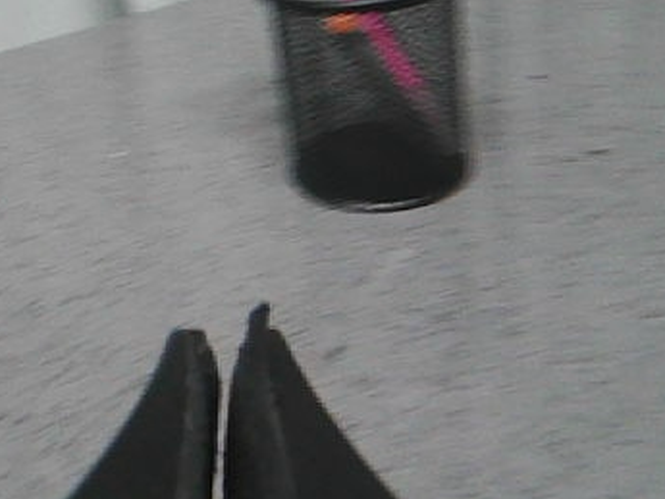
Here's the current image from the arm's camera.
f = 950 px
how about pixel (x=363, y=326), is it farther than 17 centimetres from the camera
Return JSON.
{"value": true}
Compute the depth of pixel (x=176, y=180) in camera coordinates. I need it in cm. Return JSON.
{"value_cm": 44.4}
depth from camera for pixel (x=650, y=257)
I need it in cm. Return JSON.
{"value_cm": 36.8}
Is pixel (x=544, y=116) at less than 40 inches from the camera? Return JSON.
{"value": true}
